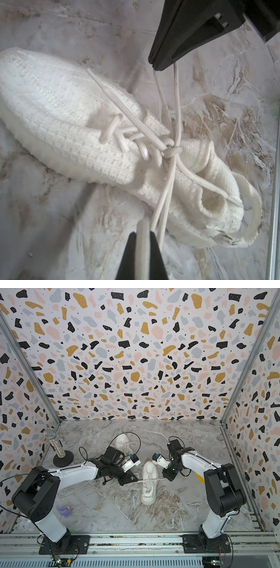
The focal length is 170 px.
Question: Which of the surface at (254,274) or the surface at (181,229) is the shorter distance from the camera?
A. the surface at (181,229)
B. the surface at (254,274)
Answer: A.

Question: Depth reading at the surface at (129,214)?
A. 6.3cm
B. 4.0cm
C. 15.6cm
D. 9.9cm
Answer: C.

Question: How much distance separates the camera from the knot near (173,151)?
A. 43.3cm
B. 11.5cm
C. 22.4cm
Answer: B.

